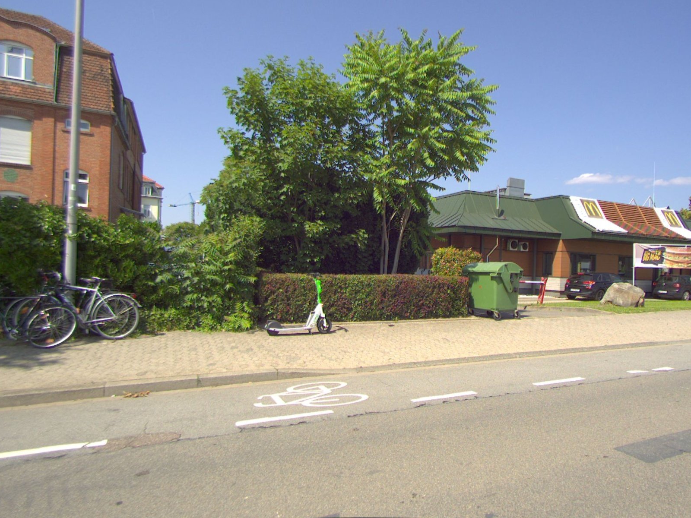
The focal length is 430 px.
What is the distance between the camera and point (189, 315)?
26.9 ft

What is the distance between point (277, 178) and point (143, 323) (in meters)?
4.23

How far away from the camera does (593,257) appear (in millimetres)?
23589

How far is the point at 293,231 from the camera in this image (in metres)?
10.6

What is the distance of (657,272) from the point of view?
25458 mm

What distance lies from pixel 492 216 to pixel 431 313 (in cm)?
1308

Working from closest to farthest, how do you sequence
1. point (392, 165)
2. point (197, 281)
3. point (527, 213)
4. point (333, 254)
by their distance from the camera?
point (197, 281) < point (392, 165) < point (333, 254) < point (527, 213)

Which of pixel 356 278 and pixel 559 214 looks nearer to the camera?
pixel 356 278

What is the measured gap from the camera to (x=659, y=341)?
8.76 m

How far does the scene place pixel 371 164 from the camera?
34.7 feet

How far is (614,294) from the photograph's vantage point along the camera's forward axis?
14124 millimetres

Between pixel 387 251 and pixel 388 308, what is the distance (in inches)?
121

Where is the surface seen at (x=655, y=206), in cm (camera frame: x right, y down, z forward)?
(1925, -310, 2548)

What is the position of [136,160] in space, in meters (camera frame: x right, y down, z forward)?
(-21.40, -9.73, 44.87)

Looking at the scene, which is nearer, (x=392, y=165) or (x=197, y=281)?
(x=197, y=281)

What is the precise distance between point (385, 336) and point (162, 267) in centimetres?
451

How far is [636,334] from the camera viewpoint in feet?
30.5

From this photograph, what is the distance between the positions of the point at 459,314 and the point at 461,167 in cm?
353

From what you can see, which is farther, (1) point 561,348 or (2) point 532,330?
(2) point 532,330

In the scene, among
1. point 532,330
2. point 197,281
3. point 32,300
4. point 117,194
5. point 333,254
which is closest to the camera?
point 32,300

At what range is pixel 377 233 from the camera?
12.6 meters

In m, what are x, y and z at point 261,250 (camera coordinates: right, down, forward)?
(-2.21, -0.22, 11.44)

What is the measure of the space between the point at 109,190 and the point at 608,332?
28.4m
